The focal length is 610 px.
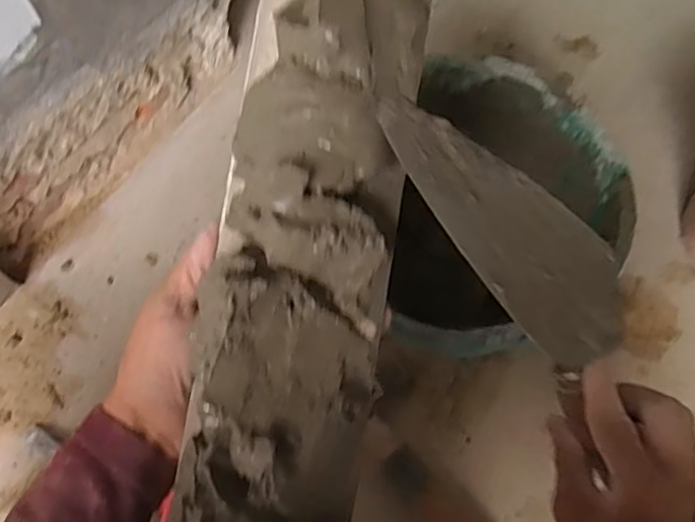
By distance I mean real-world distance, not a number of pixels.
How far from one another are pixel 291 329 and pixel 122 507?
13.1 cm

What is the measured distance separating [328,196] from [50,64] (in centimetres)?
32.3

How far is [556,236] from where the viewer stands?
343mm

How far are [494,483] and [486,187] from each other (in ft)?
1.253

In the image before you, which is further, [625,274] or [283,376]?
[625,274]

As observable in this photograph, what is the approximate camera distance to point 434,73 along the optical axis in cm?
57.0

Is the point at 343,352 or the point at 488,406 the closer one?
the point at 343,352

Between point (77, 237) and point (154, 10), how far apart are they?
0.255m

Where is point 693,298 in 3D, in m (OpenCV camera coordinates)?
(0.370, 0.043, 0.687)

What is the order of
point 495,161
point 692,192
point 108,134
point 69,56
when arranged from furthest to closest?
1. point 692,192
2. point 108,134
3. point 69,56
4. point 495,161

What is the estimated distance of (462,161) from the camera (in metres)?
0.333

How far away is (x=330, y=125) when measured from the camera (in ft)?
1.029

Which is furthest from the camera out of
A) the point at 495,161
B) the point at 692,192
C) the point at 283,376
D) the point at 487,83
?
the point at 692,192

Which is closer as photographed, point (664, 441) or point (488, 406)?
point (664, 441)

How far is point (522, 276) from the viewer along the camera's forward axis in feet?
1.048

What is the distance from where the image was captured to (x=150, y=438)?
314mm

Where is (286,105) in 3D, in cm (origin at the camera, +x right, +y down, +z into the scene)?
(-3.2, -7.9, 31.9)

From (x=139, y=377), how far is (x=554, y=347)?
0.213 meters

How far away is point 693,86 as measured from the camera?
2.576 feet

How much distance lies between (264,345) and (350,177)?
9.5 centimetres

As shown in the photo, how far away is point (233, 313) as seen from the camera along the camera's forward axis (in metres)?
0.284

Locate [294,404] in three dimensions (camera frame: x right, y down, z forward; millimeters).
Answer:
(-26, 70, 287)

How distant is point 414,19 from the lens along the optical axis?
13.23 inches
